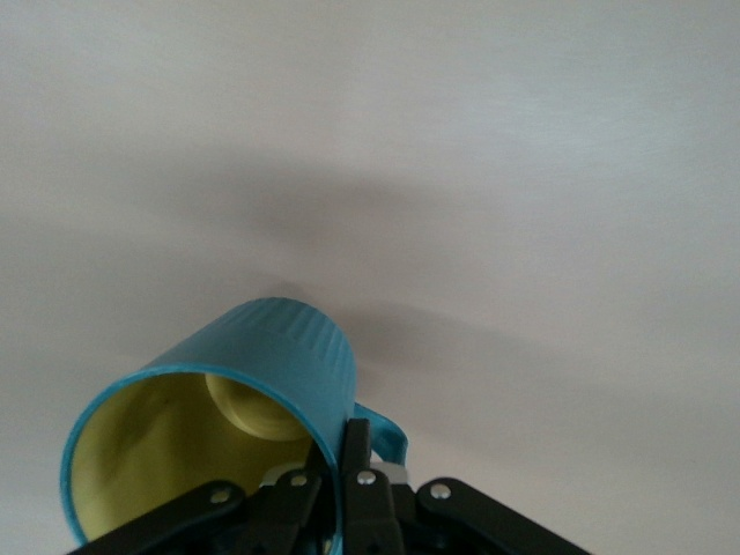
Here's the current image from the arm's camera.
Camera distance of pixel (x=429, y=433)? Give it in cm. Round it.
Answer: about 28 centimeters
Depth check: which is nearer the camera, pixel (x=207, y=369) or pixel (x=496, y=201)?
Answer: pixel (x=207, y=369)
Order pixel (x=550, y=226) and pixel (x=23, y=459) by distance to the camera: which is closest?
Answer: pixel (x=550, y=226)
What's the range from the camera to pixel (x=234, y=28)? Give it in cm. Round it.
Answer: about 23 centimeters
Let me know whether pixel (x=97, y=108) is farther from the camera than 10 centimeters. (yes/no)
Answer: yes
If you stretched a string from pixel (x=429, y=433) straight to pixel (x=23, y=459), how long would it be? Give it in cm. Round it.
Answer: about 30 centimeters
